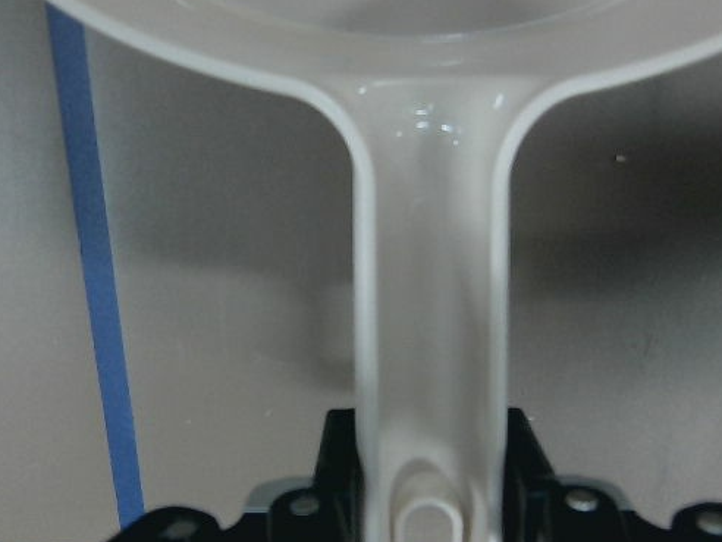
- line length the point at (637, 160) to the point at (119, 400) (m): 0.18
- the point at (119, 400) depth (m): 0.23
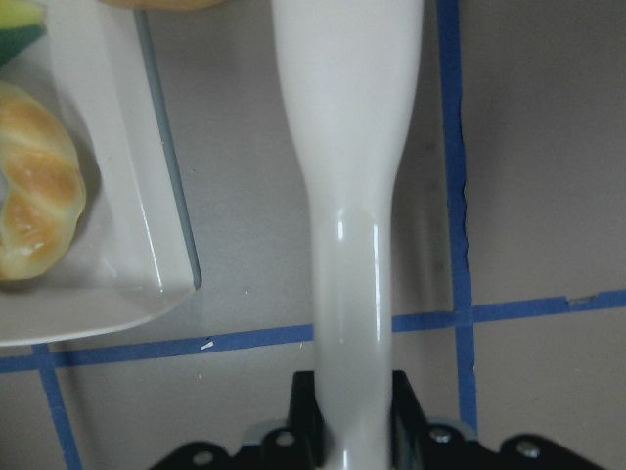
- line length the point at (134, 304) to the point at (163, 395) (m): 0.06
- the point at (482, 193) depth (m): 0.23
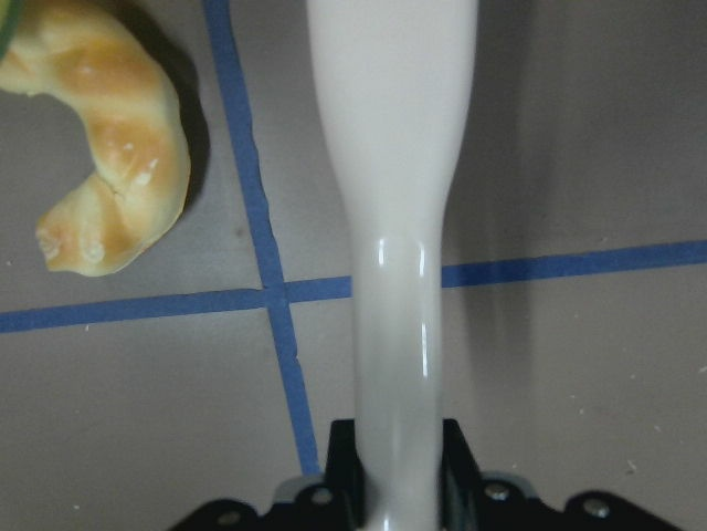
- line length the point at (65, 405) to the point at (493, 228) (m): 0.22
- the point at (344, 218) depth (m): 0.21
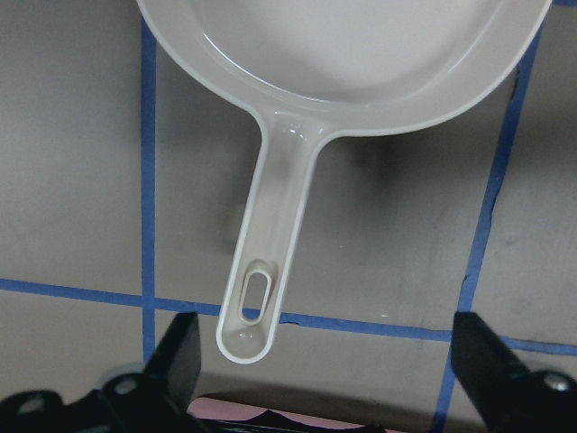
- line length the point at (149, 85) to the point at (160, 296) (m): 0.15
- the point at (160, 296) depth (m): 0.32
